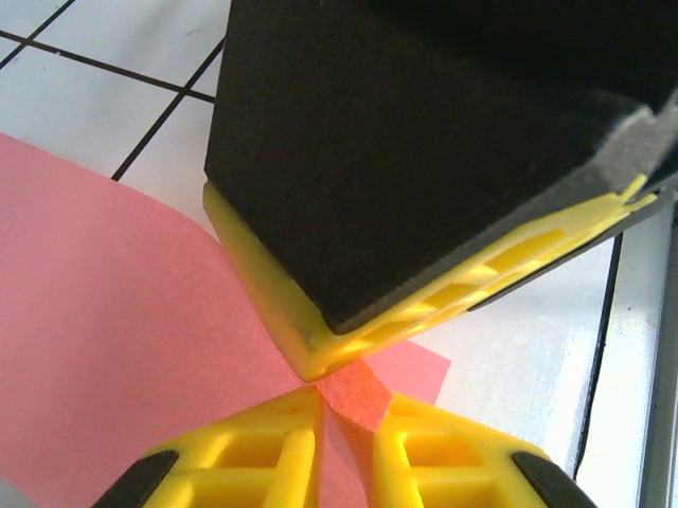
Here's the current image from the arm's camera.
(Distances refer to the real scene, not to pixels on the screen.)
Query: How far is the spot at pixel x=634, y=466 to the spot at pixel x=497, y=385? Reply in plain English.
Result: It comes to 0.043 metres.
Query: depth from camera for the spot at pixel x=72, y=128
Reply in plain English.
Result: It's about 0.193 metres away.
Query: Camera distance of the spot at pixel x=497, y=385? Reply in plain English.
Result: It's 0.136 metres away.
